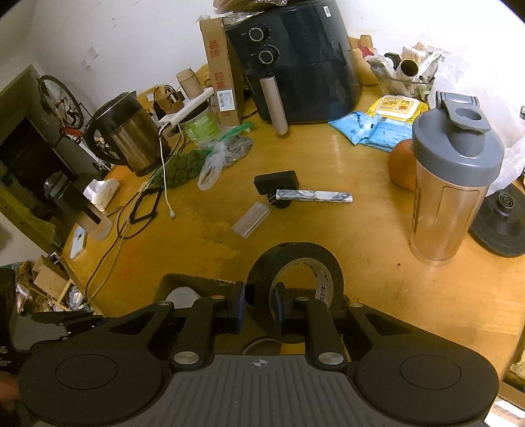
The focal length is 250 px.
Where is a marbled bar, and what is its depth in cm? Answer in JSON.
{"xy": [315, 195], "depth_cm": 37.1}
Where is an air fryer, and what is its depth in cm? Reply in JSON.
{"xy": [295, 58], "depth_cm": 40.6}
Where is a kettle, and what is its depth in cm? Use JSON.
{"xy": [126, 130], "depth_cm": 62.3}
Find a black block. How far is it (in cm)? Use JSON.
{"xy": [278, 181], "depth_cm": 38.0}
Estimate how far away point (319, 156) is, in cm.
45.9
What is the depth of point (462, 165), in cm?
13.0
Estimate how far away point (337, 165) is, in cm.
42.6
